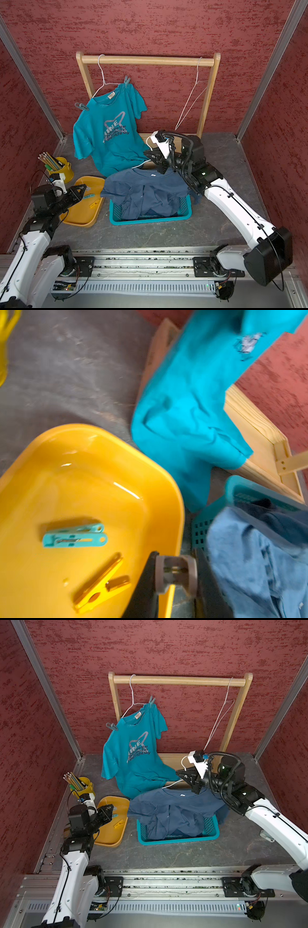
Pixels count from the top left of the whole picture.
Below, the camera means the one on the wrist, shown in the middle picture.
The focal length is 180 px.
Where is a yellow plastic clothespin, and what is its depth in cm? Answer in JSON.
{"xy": [101, 586], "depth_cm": 18.0}
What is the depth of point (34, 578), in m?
0.159
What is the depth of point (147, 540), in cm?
22.7
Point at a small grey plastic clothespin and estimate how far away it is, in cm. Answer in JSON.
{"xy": [176, 572], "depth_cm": 7.5}
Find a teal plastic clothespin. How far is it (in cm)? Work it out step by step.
Position in the image: (74, 538)
Endpoints: (73, 527), (76, 547)
Size in pixels = sqrt((76 - 73)^2 + (547 - 527)^2) = 20 px
Real size ≈ 2.0 cm
Depth = focal length * real size / size in pixels = 180 * 2.0 / 20 = 18.0 cm
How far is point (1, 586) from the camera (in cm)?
14.5
